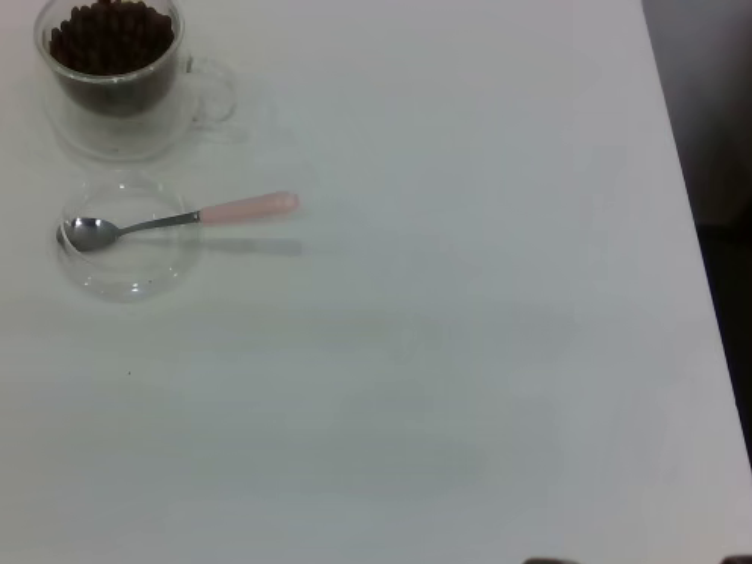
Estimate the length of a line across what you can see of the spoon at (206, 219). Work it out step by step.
Physical size: about 14.1 cm
Endpoints: (67, 237), (294, 208)
Apparent size = sqrt((294 - 67)^2 + (237 - 208)^2) = 229 px
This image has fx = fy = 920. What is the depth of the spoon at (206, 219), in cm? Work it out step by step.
Depth = focal length * physical size / apparent size = 920 * 14.1 / 229 = 56.6 cm
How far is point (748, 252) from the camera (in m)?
0.968
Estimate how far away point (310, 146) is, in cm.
60.8
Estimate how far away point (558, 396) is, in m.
0.521
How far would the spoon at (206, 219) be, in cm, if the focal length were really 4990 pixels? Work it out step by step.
Depth = focal length * physical size / apparent size = 4990 * 14.1 / 229 = 307.2 cm
